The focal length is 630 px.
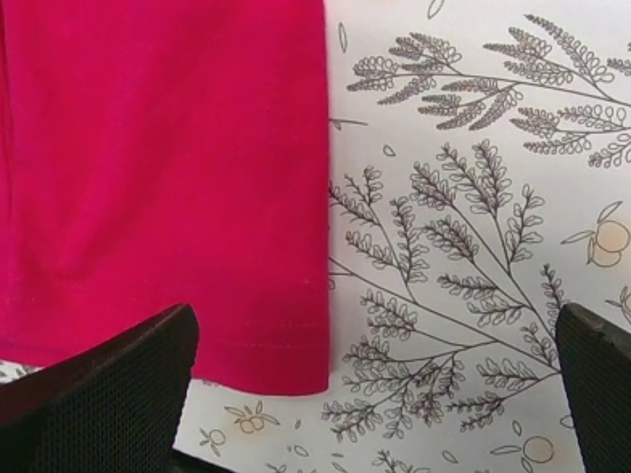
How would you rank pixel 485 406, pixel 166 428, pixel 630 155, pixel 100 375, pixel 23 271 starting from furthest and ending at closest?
pixel 23 271
pixel 485 406
pixel 630 155
pixel 166 428
pixel 100 375

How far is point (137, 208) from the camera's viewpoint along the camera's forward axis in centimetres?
21.0

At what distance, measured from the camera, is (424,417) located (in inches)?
7.79

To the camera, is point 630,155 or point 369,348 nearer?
point 630,155

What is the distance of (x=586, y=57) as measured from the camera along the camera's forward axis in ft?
0.54

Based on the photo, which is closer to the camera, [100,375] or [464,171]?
[100,375]

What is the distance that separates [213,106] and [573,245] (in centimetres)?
11.5

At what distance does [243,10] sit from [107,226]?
0.08m

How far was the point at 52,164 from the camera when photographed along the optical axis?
21.6 cm

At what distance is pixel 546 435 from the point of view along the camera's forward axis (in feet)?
0.61

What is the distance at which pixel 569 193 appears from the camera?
0.17m

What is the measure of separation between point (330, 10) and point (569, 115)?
0.246 feet

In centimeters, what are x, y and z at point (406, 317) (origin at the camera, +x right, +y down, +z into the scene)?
(2.8, 2.5, 19.4)

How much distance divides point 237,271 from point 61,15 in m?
0.10

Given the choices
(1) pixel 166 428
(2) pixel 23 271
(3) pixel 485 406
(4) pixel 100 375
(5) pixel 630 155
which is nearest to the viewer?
(4) pixel 100 375

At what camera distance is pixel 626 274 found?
0.17 meters

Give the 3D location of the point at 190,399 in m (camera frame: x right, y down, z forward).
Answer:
(-0.043, 0.057, 0.224)

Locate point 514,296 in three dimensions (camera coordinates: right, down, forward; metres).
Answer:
(0.059, 0.018, 0.183)

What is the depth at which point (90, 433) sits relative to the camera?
3.94 inches

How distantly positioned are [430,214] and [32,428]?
0.13 metres

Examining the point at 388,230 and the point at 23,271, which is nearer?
the point at 388,230

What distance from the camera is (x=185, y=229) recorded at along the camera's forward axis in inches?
8.13

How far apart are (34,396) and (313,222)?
11.2cm
